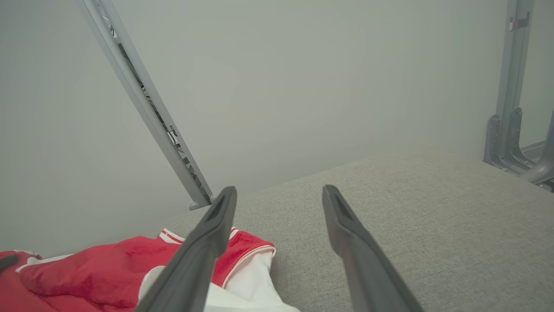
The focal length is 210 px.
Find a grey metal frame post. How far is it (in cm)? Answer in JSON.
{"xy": [127, 67], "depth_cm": 53.4}
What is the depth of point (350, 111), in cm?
61.4
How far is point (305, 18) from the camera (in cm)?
51.6
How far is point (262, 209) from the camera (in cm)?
34.7
